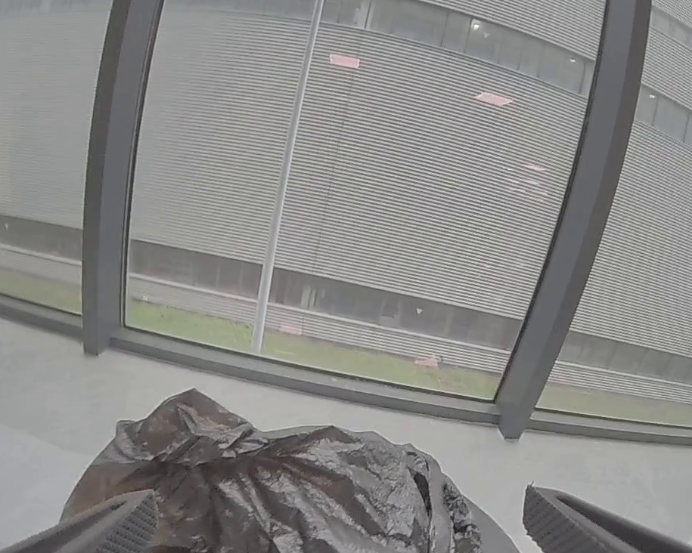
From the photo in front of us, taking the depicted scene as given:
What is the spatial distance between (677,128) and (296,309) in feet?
4.915

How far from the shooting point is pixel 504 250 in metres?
1.234

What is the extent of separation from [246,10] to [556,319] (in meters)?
1.329

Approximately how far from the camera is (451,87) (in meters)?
1.095

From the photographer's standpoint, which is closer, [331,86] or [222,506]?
[222,506]

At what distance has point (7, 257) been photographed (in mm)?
1215

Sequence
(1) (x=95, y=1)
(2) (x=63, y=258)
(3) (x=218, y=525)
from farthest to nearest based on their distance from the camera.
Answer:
(2) (x=63, y=258) > (1) (x=95, y=1) > (3) (x=218, y=525)

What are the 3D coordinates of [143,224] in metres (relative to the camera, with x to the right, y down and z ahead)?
(-0.678, -0.180, 1.219)

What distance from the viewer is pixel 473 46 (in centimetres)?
106.2

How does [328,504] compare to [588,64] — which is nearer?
[328,504]

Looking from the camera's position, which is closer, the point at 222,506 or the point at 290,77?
the point at 222,506

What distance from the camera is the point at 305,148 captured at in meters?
1.150

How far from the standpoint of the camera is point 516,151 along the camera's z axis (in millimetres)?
1143

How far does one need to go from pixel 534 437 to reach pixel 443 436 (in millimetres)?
387

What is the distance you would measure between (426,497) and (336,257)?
984 mm

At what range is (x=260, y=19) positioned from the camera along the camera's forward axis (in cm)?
103.8

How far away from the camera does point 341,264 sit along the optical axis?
1.257 meters

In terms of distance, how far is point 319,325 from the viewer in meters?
1.321

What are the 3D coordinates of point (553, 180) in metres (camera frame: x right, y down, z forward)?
(0.668, -0.313, 1.165)

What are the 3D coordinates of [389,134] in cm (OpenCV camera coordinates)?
(13.2, -42.6, 113.7)

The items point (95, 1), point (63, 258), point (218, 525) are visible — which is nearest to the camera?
point (218, 525)

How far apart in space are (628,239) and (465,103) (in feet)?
2.463

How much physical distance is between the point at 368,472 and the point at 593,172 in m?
1.171
